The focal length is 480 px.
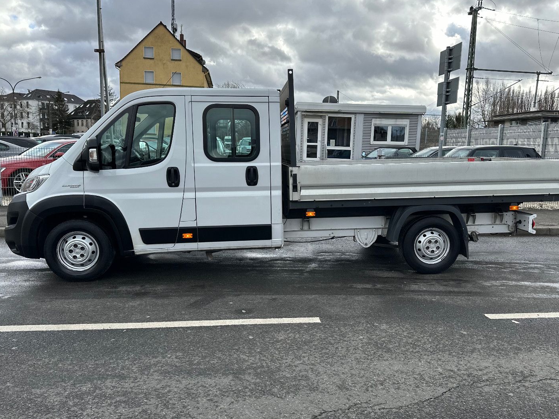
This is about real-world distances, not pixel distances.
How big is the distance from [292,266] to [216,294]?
1.64 metres

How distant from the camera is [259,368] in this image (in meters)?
3.56

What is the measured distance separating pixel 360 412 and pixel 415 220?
363 cm

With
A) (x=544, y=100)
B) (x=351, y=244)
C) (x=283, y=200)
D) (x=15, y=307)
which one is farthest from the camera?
(x=544, y=100)

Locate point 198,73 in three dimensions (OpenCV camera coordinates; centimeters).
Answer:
(-965, -1627, 5737)

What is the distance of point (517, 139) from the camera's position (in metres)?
17.0

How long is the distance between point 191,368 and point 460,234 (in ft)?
13.3

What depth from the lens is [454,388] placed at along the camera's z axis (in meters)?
3.25

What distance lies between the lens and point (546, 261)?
7.20 m

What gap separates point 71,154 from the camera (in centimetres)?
561

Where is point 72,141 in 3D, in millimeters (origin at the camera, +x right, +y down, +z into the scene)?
(-6294, -2086, 14659)

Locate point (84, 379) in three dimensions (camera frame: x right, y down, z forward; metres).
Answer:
(-1.38, 1.20, 3.40)

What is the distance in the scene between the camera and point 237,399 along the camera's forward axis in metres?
3.12

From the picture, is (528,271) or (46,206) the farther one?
(528,271)

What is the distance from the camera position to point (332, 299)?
5.20 metres

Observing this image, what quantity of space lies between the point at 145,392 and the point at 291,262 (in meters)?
3.93

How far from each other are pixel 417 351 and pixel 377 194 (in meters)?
2.35

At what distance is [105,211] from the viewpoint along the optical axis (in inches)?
218

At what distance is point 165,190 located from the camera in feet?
18.3

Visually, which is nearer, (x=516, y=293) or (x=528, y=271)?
(x=516, y=293)

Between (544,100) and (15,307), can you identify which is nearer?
(15,307)

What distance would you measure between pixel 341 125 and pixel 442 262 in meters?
14.7

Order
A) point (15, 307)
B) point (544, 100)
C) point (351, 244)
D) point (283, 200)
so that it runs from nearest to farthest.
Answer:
point (15, 307), point (283, 200), point (351, 244), point (544, 100)
